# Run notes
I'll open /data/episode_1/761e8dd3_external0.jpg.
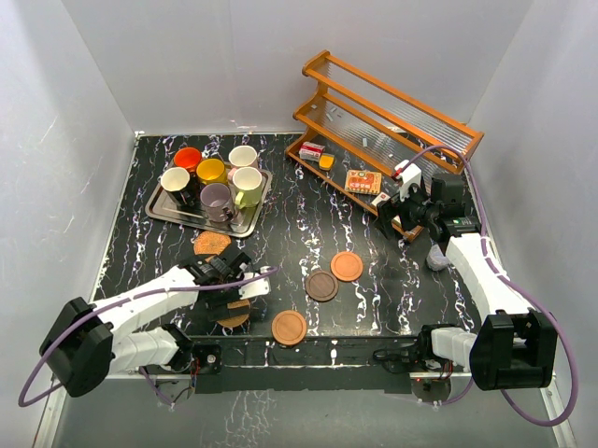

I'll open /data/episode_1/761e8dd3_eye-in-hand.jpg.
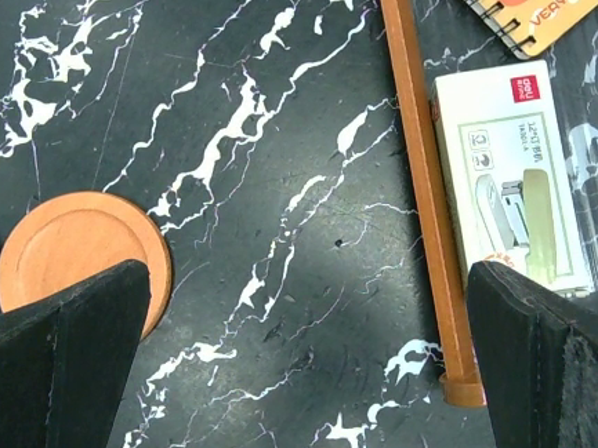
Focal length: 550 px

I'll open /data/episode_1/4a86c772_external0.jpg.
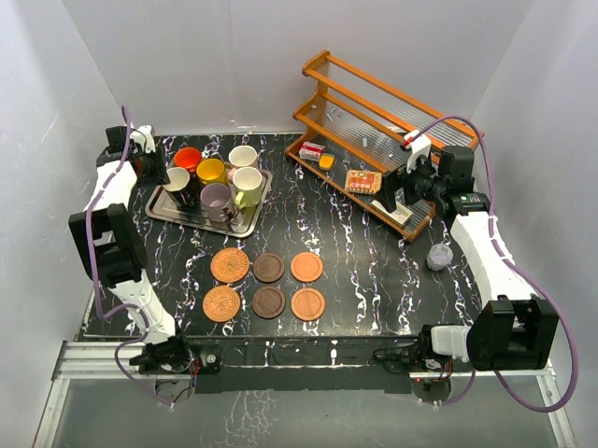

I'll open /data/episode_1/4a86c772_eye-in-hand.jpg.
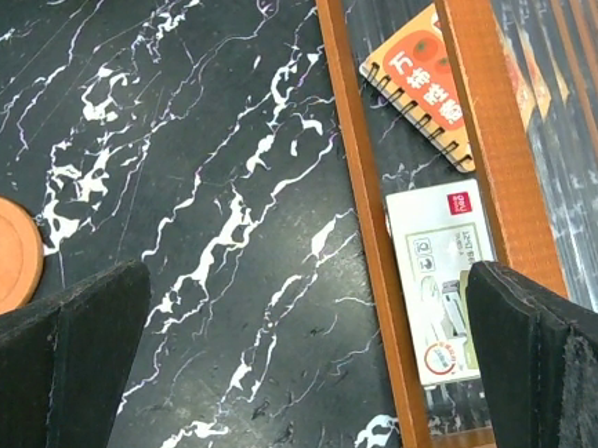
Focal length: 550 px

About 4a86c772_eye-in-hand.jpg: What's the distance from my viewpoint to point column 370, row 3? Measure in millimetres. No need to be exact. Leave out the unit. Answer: 380
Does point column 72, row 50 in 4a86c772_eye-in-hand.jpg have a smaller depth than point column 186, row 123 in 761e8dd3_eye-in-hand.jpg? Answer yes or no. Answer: no
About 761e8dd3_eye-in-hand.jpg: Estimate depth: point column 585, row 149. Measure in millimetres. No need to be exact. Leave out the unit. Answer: 285
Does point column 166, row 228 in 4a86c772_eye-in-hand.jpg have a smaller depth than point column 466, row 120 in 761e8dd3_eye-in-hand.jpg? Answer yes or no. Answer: no
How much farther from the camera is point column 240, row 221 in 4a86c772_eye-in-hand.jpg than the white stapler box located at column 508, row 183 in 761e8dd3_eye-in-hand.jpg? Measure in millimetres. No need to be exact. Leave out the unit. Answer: 114
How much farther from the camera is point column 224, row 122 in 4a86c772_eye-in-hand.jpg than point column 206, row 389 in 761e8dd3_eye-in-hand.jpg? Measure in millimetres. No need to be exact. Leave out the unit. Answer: 85
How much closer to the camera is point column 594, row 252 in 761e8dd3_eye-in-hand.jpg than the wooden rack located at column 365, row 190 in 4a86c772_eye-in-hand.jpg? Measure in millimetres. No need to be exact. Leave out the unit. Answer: 47
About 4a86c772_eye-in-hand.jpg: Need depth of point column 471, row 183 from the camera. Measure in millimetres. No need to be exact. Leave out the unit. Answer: 312
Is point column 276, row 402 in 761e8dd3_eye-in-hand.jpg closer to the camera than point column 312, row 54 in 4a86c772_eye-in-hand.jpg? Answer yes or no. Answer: yes
